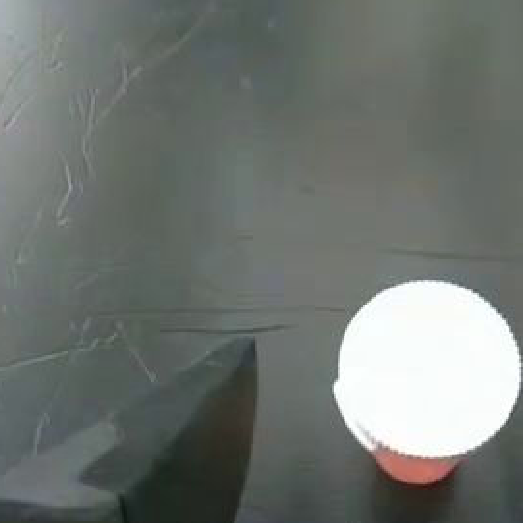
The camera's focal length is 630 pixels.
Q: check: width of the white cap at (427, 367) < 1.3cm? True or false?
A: false
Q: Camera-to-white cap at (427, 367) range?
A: 9.2cm
